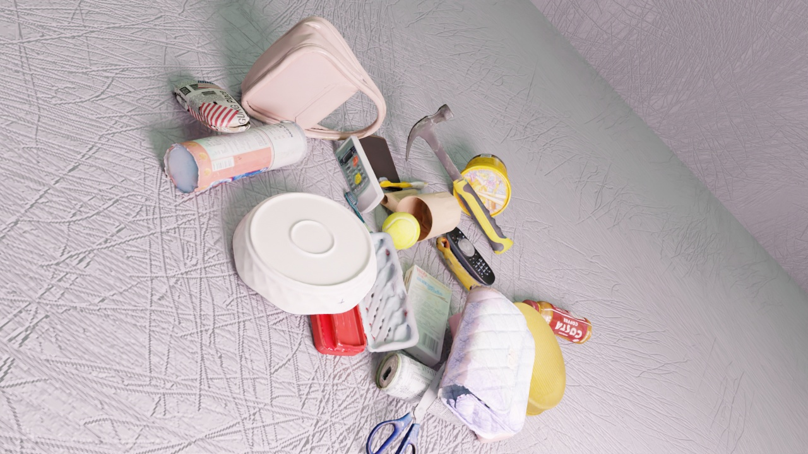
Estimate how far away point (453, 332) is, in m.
0.868
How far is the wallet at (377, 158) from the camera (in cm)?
110.1
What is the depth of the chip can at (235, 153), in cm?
84.4
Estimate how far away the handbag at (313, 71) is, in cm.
97.4
